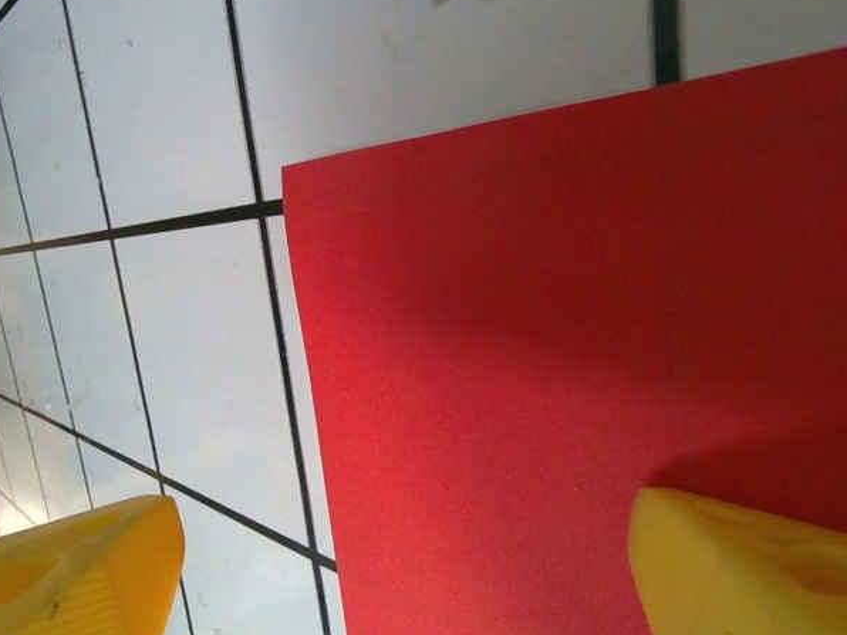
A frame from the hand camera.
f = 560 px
whats the distance to the red sheet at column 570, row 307 from the gripper fingers
A rough figure will do. Approximately 5 cm
